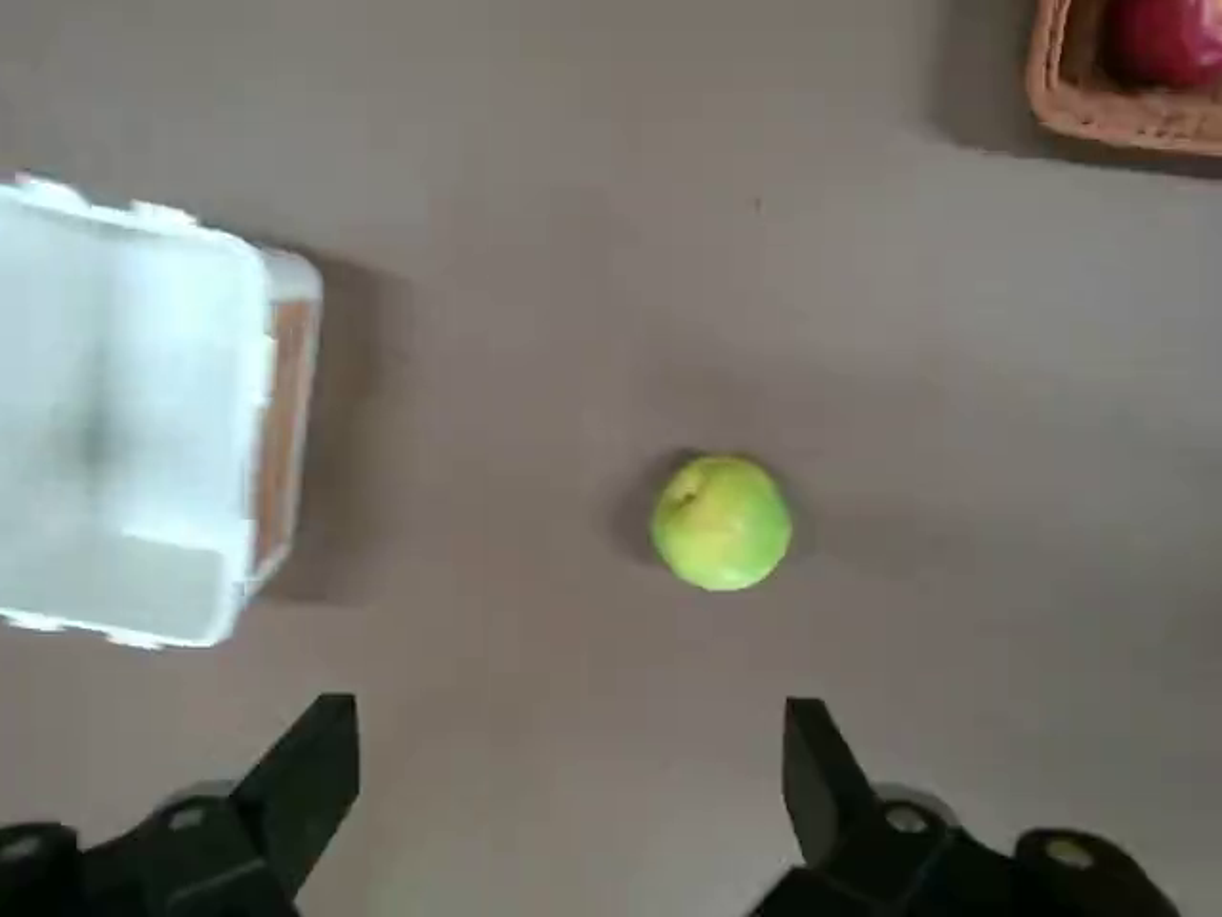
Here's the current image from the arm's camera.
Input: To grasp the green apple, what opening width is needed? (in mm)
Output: 83 mm.
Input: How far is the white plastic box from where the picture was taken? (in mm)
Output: 455 mm.
